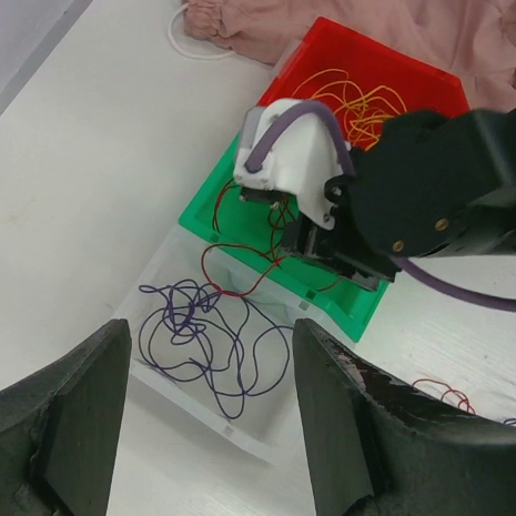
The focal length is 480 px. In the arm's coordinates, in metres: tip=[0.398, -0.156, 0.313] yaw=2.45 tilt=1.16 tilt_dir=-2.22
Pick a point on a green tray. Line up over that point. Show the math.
Green tray: pixel (347, 302)
Where the gripper would land: (242, 378)
Offset right in the image ≈ 0.093 m
Offset up in the image ≈ 0.062 m
Image right, in the arm's axes = (cos(yaw), sin(yaw)) = (cos(2.45), sin(2.45)) = (-0.770, 0.638)
Image up, in the arm's axes = (-sin(yaw), cos(yaw)) = (-0.638, -0.770)
Move = offset right · image right + offset up · image up = 0.093 · (-0.770, 0.638) + 0.062 · (-0.638, -0.770) = (-0.111, 0.012) m
New position = tip + move = (0.398, -0.156) + (-0.111, 0.012) = (0.287, -0.144) m
Distance to move = √((-0.111)² + 0.012²) = 0.112 m
Lined up to begin with (within 0.02 m)? 0.112 ≥ 0.02, so no
